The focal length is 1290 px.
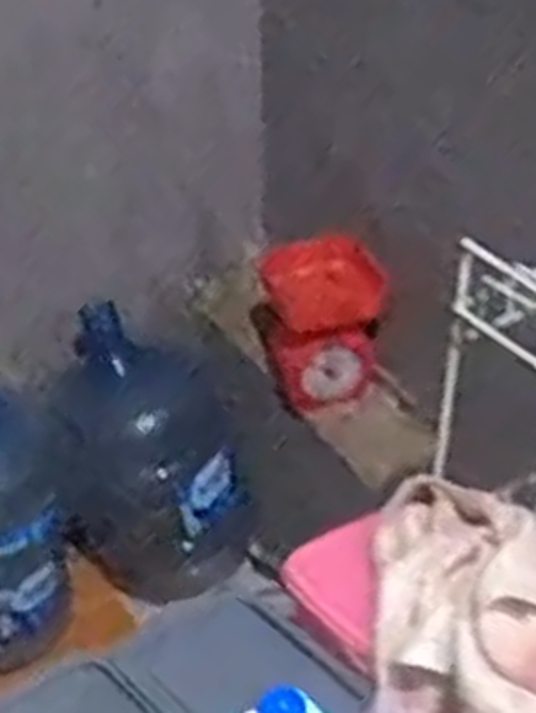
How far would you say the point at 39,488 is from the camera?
1861 mm

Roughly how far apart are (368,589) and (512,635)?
0.102 metres

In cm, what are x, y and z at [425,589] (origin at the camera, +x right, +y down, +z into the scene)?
(9.3, 13.9, 76.7)

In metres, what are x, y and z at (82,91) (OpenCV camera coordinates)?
(-0.262, -0.371, 1.832)

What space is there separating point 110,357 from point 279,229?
412mm

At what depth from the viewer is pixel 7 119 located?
70.93 inches

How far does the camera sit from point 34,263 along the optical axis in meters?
1.891

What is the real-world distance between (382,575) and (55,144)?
120.2cm

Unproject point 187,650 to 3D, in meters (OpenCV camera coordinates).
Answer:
(-0.054, 0.197, 0.851)

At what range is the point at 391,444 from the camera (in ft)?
5.813

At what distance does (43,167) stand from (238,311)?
374 millimetres

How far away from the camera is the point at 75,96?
1.829m

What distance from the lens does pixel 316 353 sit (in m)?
1.846

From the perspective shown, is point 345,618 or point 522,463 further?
point 522,463

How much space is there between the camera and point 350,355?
6.034 feet

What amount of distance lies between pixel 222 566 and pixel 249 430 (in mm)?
224

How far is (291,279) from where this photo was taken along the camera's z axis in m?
1.902

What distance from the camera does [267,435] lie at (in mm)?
1987

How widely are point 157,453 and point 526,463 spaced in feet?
3.391
